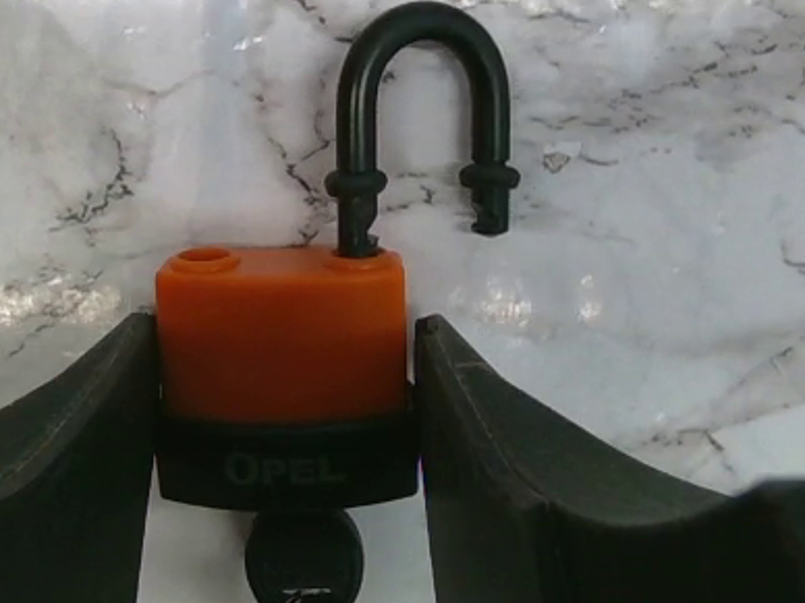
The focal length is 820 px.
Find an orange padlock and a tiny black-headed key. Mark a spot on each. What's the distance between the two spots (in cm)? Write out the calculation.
Orange padlock: pixel (289, 415), depth ≈ 13.4 cm
Tiny black-headed key: pixel (299, 550), depth ≈ 14.8 cm
Difference across the image ≈ 2.8 cm
Depth difference = 14.8 - 13.4 = 1.4 cm
Total distance = √(difference across the image² + depth difference²) = √(2.8² + 1.4²) = 3.1 cm
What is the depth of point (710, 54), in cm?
14.7
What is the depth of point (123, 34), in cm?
14.1
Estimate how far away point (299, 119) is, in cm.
14.6
